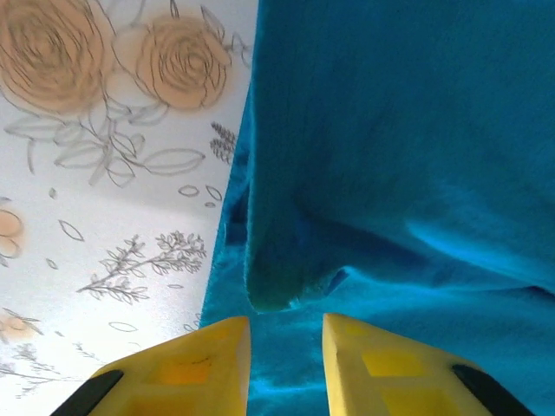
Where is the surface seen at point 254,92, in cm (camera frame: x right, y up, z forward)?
(-0.8, 3.4, 9.9)

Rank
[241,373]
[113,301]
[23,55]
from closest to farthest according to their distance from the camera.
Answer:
[241,373]
[23,55]
[113,301]

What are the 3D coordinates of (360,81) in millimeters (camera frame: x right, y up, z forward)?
(24, 38, 100)

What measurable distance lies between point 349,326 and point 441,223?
2.10 inches

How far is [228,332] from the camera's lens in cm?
8.0

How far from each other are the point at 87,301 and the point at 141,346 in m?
0.03

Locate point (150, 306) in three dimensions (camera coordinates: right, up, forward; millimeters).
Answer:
(-52, -39, 135)

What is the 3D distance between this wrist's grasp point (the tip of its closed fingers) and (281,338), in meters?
0.04

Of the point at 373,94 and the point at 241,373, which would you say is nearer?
the point at 241,373

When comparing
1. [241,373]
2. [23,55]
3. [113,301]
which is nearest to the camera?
[241,373]

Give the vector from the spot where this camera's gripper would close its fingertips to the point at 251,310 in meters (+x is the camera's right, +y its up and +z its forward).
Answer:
(-0.013, -0.005, 0.036)

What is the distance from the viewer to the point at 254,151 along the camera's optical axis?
4.08 inches

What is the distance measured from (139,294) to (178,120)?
0.07 meters

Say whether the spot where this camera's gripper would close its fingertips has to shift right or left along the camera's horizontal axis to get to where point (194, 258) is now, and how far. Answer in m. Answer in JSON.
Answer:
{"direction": "left", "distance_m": 0.034}

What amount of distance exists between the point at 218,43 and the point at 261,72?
0.052ft

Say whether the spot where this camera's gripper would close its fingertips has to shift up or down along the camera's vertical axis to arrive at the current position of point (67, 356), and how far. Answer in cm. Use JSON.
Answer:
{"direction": "down", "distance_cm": 3.0}

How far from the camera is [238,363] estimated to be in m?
0.07

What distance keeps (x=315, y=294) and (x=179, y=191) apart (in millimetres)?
59

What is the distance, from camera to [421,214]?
4.38 inches

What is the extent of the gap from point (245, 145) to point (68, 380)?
136mm

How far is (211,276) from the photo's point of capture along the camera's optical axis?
0.13 m

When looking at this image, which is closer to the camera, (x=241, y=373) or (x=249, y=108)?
(x=241, y=373)

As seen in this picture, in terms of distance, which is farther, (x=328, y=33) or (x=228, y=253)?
(x=228, y=253)

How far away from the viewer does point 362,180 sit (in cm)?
10.9

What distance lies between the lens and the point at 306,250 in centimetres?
11.4

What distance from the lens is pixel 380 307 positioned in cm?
12.7

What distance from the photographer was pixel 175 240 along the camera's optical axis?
124 mm
